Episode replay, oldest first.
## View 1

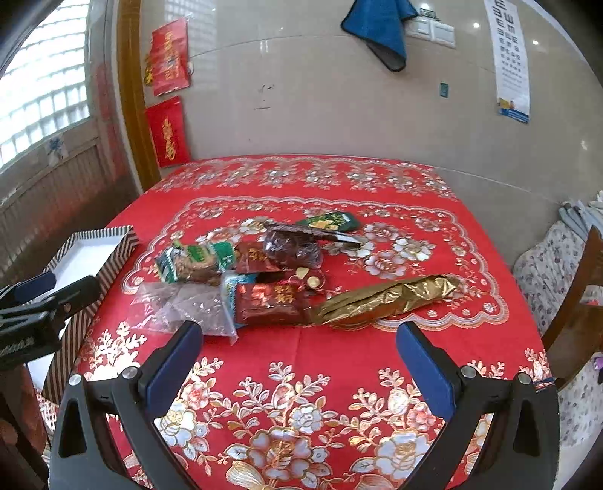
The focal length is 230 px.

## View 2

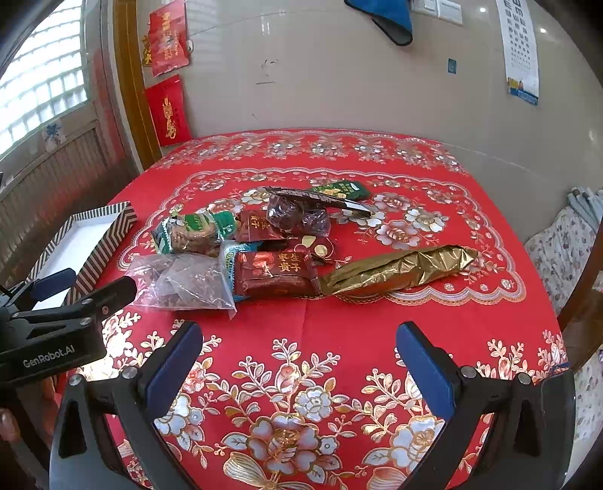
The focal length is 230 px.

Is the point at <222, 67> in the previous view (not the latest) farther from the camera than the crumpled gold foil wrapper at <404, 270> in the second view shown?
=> Yes.
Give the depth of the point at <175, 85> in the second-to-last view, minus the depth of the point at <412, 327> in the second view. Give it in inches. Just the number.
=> 17.6
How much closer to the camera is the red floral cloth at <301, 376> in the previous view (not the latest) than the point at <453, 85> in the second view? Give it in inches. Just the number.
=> 9.4
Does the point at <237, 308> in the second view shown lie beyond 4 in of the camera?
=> Yes.
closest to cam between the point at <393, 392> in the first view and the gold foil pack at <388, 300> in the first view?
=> point at <393, 392> in the first view
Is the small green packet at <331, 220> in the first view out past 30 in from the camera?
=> No.
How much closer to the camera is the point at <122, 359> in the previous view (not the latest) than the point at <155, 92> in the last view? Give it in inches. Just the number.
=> 14.4
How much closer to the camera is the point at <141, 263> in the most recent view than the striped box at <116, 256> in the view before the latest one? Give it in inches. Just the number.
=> 3.7
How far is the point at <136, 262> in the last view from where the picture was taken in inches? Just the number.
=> 7.8
